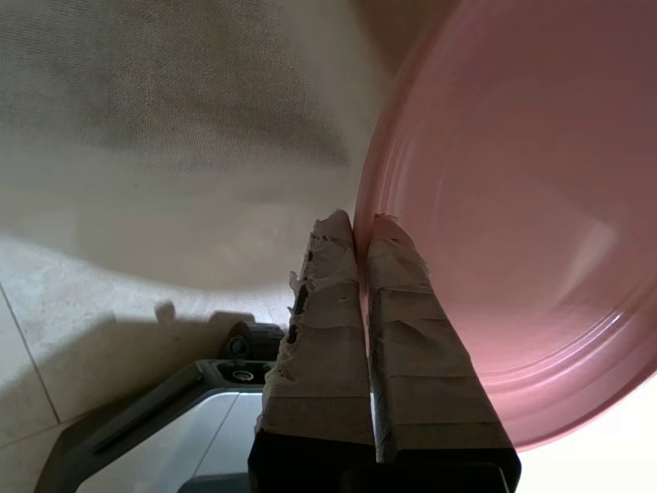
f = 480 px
(1) At which pixel can you see a plate, and how far away, in mm? Answer "unknown" if you can't see it.
Solution: (566, 210), 190 millimetres
(2) the spot at (339, 164) further from lens than the spot at (244, 405)
Solution: No.
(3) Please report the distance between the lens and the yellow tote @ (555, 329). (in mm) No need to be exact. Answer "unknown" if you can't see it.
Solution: unknown
